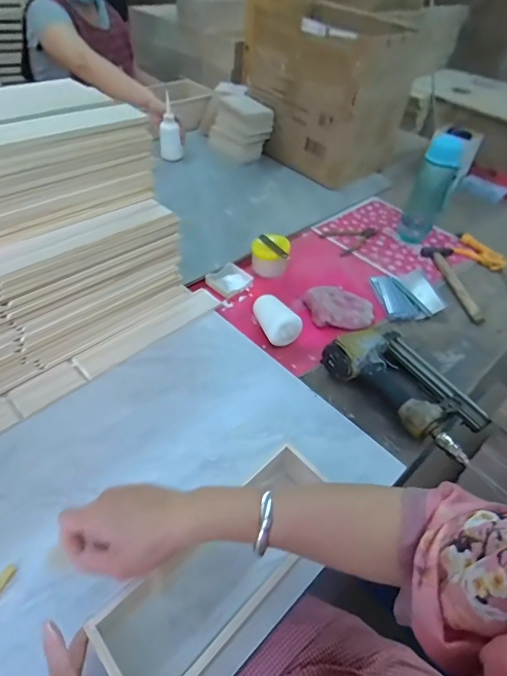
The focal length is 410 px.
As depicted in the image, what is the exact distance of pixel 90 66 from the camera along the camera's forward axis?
3.678ft

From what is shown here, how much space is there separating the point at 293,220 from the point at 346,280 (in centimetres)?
27.0

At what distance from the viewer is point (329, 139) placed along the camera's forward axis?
42.99 inches

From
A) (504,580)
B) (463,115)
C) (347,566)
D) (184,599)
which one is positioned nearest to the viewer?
(504,580)

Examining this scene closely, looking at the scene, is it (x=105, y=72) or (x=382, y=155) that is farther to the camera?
(x=382, y=155)

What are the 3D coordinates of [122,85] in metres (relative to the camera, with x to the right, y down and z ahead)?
(-0.359, -0.693, 1.122)

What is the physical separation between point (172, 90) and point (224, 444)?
1.282m

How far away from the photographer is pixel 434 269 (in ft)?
3.072

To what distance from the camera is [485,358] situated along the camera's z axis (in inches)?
28.46

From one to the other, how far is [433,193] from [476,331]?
1.179 feet

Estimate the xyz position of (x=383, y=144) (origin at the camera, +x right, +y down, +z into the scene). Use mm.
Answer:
(399, -595, 1257)

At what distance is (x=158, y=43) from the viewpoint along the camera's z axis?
174.6cm

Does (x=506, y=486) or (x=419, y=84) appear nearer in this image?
(x=506, y=486)

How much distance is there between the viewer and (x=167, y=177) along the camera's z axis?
43.87 inches

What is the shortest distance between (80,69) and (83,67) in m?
0.010

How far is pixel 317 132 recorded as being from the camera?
43.36 inches

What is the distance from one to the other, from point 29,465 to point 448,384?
0.632 m

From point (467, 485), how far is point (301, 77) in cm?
101.7

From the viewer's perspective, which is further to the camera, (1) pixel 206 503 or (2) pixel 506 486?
(2) pixel 506 486

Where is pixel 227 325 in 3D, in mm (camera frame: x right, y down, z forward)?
(-47, -22, 732)

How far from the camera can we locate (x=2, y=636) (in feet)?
1.312

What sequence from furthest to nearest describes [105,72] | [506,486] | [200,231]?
[105,72]
[200,231]
[506,486]

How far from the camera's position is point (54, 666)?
0.338 metres
